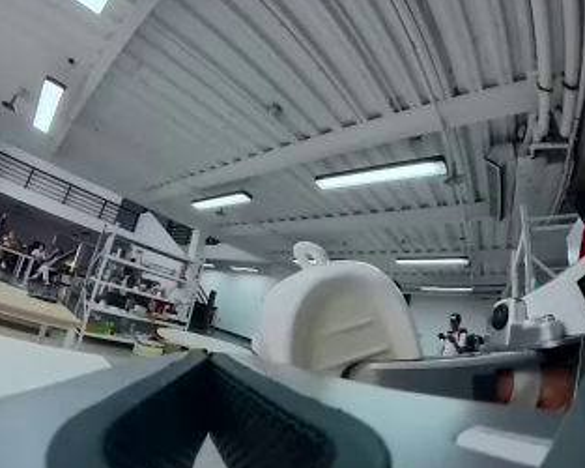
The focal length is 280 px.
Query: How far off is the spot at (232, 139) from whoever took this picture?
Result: about 2.91 m
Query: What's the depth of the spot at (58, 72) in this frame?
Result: about 1.85 m
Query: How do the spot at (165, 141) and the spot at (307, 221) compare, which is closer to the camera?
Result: the spot at (165, 141)
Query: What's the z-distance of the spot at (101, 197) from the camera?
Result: about 4.95 m
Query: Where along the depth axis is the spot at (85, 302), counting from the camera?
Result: about 3.43 m
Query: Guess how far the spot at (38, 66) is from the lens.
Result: about 1.74 m
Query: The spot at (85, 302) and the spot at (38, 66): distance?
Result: about 3.33 m
